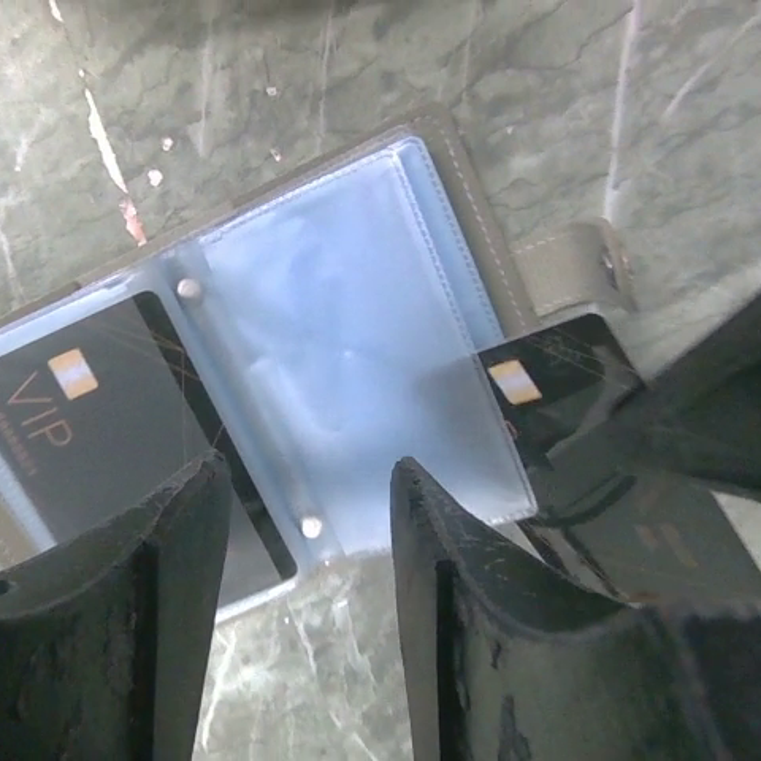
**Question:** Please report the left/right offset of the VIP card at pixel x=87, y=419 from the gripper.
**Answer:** left 5.6 cm

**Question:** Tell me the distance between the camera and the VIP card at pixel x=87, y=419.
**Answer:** 17.1 cm

